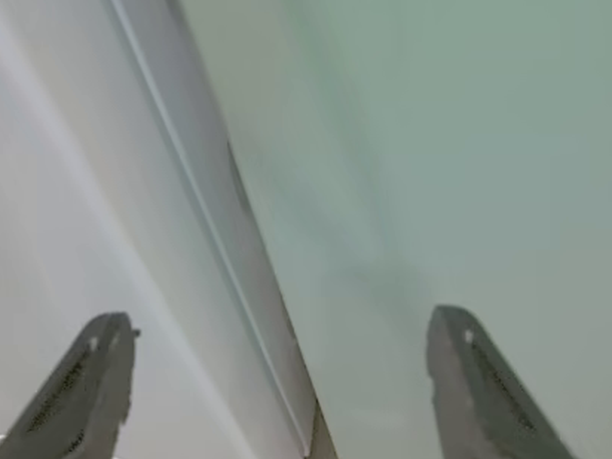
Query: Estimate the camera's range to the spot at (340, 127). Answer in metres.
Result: About 0.172 metres
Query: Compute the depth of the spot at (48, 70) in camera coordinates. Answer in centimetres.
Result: About 16.5 centimetres
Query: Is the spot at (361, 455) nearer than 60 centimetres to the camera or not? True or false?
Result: True
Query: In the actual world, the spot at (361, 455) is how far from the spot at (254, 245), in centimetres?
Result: About 13.1 centimetres
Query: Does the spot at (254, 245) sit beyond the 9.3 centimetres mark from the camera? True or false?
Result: True
